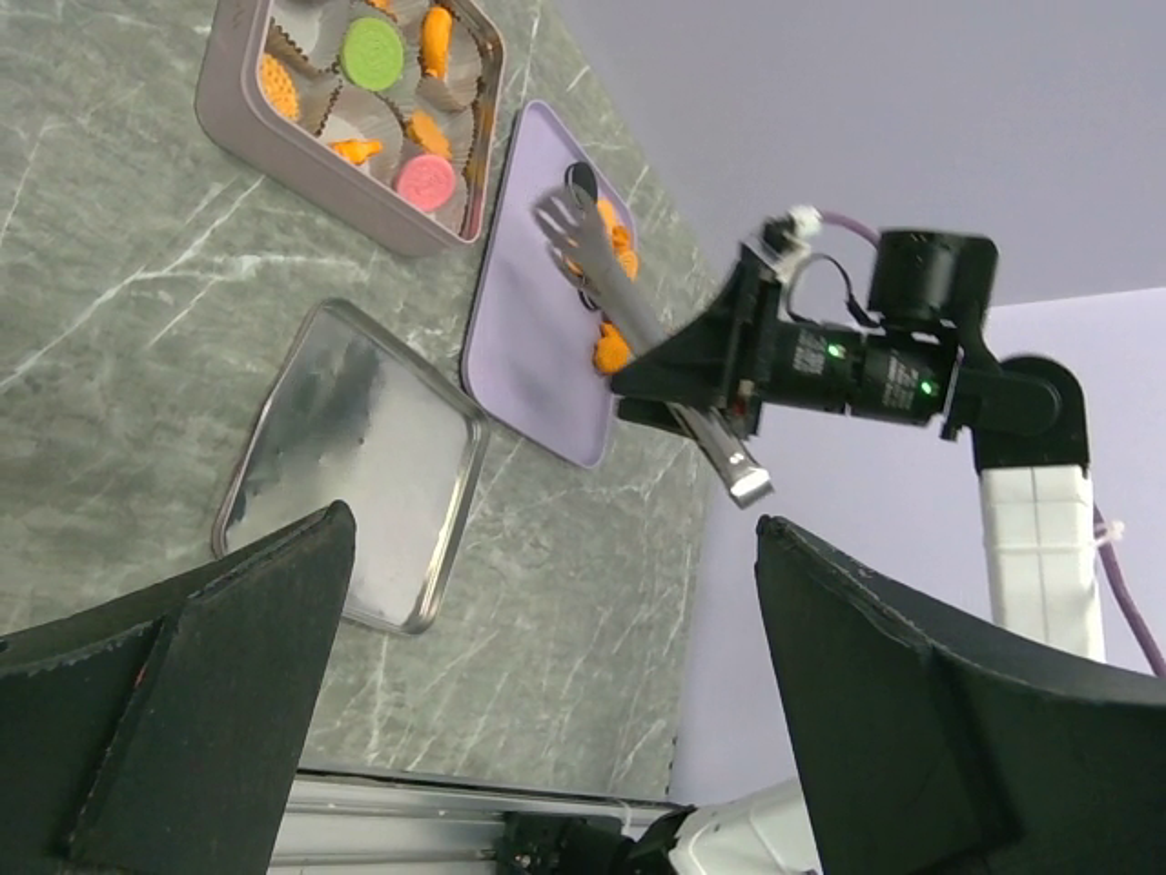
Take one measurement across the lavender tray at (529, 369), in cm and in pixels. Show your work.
Physical size ≈ 28.6 cm
Edge pixels: (515, 130), (542, 446)
Size in the image = √((542 - 515)² + (446 - 130)²) = 317 px
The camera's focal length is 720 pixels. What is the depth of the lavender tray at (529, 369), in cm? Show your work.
Distance = focal length · physical size / size in the image = 720 · 28.6 / 317 = 65.0 cm
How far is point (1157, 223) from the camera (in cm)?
79.4
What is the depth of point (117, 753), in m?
0.074
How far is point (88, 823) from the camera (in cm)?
7.1
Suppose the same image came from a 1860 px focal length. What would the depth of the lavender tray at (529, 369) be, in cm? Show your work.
Distance = focal length · physical size / size in the image = 1860 · 28.6 / 317 = 167.8 cm
